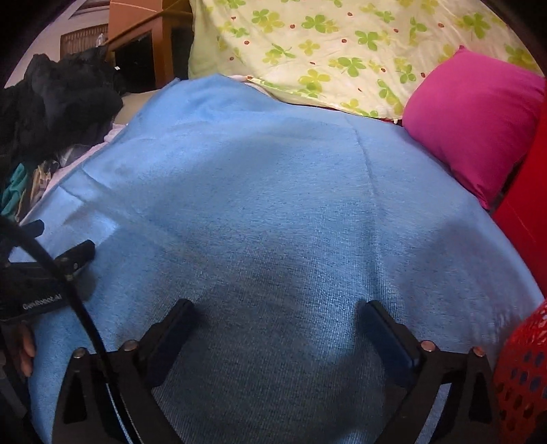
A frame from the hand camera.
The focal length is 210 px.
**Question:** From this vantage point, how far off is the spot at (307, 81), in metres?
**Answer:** 0.514 metres.

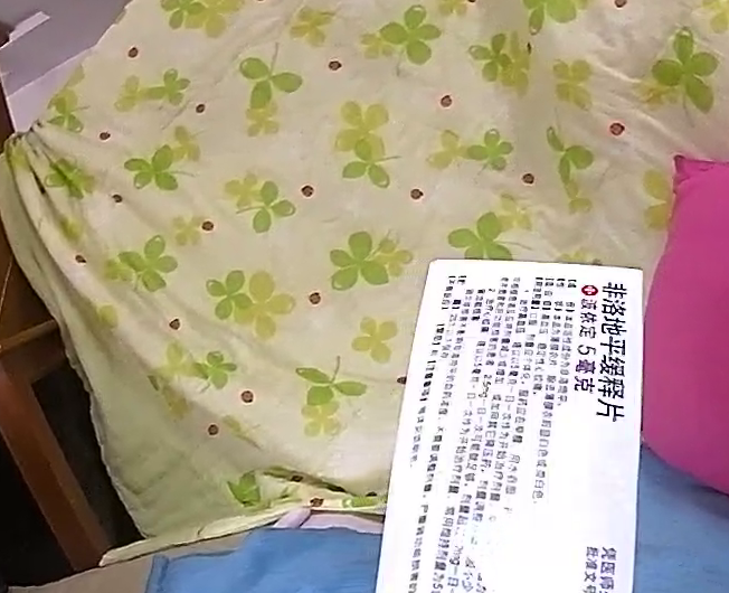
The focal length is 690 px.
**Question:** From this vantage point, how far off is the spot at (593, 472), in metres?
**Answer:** 0.106 metres.

